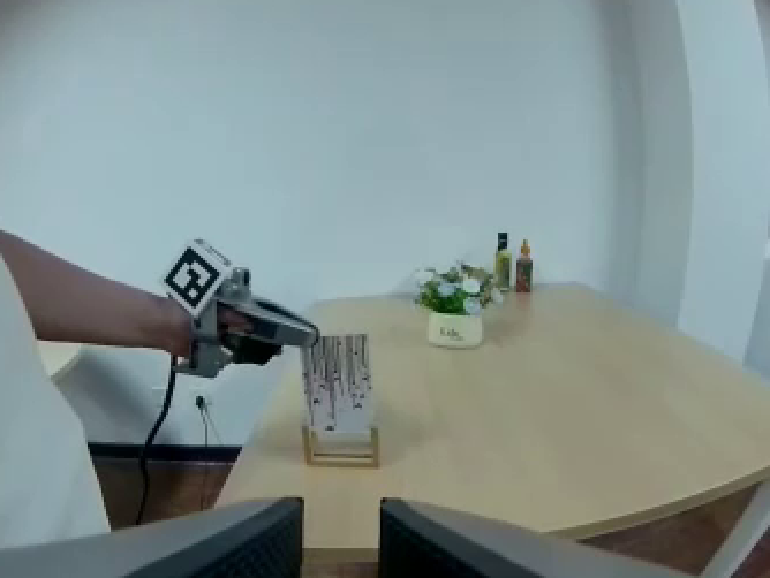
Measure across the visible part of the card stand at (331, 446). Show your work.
Actual size: about 9.9 cm
Edges: (304, 446), (378, 448)
Apparent size = sqrt((378 - 304)^2 + (448 - 446)^2) = 74 px
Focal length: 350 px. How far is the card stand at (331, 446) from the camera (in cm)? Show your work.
Distance = focal length * actual size / apparent size = 350 * 9.9 / 74 = 46.8 cm
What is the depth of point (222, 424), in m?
1.494
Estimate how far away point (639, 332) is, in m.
0.709
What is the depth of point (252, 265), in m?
1.215
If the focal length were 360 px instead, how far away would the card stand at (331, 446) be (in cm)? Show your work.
Distance = focal length * actual size / apparent size = 360 * 9.9 / 74 = 48.2 cm
